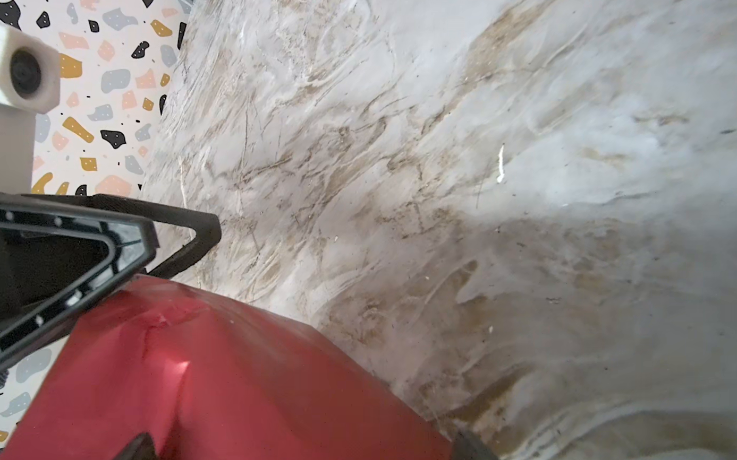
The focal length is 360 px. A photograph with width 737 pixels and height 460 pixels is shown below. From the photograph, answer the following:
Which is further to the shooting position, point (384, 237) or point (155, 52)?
point (155, 52)

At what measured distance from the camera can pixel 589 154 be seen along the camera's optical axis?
0.174 metres

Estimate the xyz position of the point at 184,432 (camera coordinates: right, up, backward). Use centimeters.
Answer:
(-5.0, -5.1, -8.7)

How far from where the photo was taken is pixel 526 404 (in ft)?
0.522

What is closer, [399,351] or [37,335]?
[37,335]

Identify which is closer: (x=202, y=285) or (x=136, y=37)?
(x=202, y=285)

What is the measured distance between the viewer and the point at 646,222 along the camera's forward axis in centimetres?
15.5

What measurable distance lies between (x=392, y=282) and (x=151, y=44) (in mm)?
726

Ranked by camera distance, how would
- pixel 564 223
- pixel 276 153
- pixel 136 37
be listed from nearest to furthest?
pixel 564 223
pixel 276 153
pixel 136 37

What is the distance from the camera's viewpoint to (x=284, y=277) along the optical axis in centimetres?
27.5

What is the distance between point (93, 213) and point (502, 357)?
176 millimetres

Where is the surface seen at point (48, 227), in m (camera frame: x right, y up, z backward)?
(-0.114, 0.001, -0.109)

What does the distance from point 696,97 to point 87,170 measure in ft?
2.485

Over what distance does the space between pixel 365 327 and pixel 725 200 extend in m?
0.154

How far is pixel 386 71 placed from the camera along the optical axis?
26.6 cm

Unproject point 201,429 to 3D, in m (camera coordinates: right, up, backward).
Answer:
(-0.045, -0.050, -0.087)

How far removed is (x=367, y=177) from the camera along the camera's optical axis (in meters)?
0.249

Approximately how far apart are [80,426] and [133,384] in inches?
0.62

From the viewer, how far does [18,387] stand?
1.646 feet

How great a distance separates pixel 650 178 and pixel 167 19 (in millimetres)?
819

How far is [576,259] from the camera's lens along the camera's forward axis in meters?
0.164

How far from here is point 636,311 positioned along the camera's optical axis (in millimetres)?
149

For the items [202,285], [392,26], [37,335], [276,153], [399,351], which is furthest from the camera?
[202,285]
